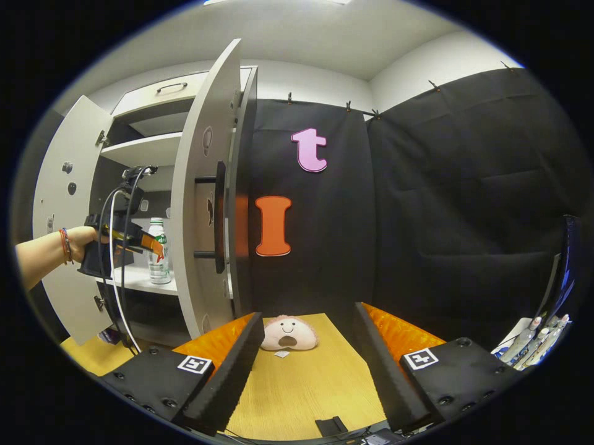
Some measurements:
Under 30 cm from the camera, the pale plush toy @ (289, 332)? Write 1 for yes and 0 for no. 0
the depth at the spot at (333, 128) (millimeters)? It's about 1036 mm away.
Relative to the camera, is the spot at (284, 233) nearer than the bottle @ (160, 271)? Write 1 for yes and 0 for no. 0
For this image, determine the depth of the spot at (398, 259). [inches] Looks like 36.8 in.
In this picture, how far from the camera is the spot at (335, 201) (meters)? 1.009 m or so.
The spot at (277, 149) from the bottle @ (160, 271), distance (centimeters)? Just about 83.5 cm.
